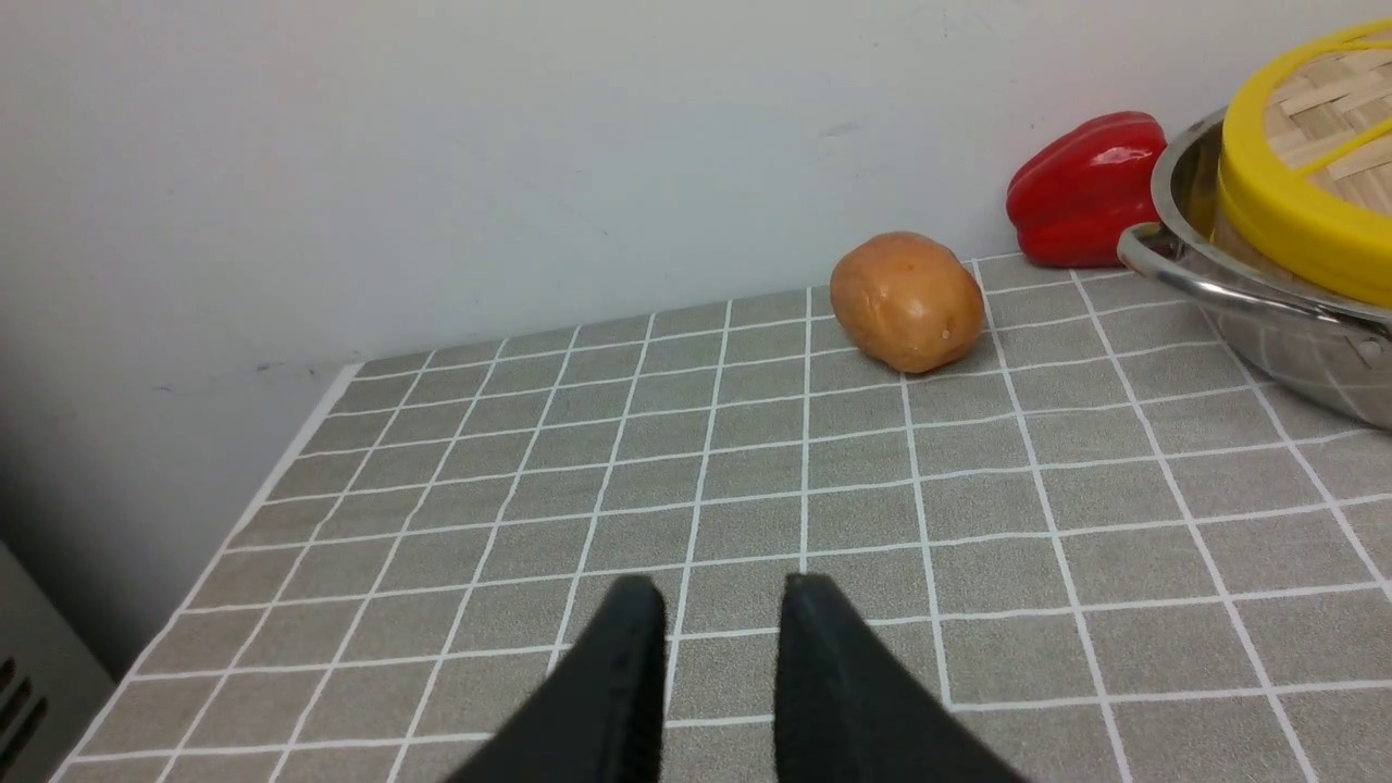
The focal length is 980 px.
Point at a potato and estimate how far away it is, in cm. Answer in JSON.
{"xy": [907, 299], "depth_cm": 45.7}
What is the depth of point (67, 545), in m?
0.710
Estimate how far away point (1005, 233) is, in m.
0.567
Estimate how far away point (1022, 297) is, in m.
0.525
